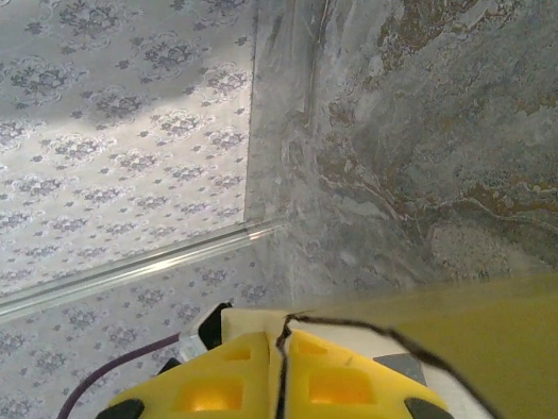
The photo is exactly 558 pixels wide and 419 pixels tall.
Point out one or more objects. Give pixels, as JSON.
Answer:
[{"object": "card", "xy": [523, 350]}]

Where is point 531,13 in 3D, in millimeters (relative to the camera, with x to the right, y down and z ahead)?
(91, -71, 148)

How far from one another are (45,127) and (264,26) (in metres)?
0.268

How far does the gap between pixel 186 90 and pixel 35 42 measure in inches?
6.55

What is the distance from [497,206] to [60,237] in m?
0.654

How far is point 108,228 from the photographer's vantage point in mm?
691

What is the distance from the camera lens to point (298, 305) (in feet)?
2.059

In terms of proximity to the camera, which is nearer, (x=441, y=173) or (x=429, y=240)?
(x=441, y=173)

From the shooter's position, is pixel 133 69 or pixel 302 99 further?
pixel 133 69

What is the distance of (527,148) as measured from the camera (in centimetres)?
16.8

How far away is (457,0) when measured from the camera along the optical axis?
17.8 centimetres

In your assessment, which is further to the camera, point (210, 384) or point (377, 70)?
point (377, 70)

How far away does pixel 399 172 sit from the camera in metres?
0.263

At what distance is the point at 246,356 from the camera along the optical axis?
0.082 meters

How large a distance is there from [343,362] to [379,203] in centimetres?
23.3

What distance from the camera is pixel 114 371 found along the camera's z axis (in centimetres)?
74.9

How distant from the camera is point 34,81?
1.316 feet

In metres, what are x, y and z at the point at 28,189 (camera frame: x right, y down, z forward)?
(-0.330, -0.026, 0.533)
